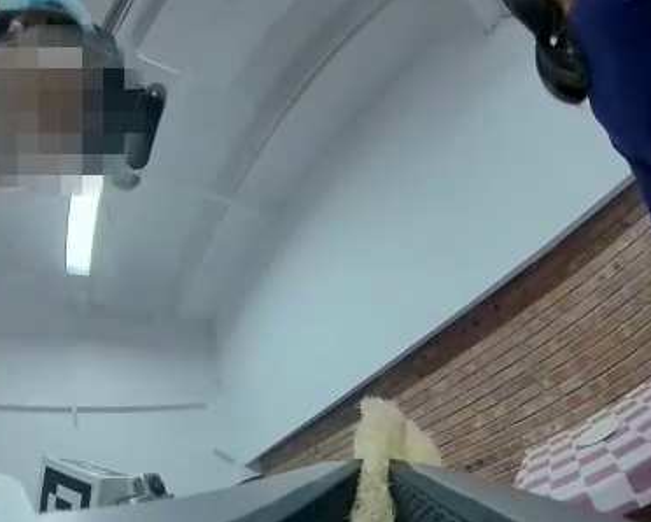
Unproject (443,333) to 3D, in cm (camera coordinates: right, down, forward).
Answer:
(60.0, 35.3, 120.8)

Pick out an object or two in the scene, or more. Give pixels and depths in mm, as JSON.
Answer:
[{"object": "plate", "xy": [601, 431], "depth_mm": 404}]

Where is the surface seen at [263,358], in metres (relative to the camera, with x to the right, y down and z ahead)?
(-0.555, 0.804, 2.152)

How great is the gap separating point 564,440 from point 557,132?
1.357 metres

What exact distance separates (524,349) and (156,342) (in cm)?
339.6

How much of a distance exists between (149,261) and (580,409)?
349.1 cm

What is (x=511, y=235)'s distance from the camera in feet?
3.222

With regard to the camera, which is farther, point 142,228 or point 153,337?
point 153,337

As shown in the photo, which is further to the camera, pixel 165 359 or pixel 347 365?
pixel 165 359

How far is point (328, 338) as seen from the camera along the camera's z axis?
5.328 feet

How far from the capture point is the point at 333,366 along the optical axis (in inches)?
59.85

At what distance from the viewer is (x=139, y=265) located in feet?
8.454

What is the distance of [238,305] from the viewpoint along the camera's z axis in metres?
2.742

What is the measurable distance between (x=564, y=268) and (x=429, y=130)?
111.6 cm

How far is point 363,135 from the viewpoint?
1.988 meters

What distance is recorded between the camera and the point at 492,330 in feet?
3.373

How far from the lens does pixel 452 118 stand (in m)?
1.435

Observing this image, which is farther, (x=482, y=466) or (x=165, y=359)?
(x=165, y=359)
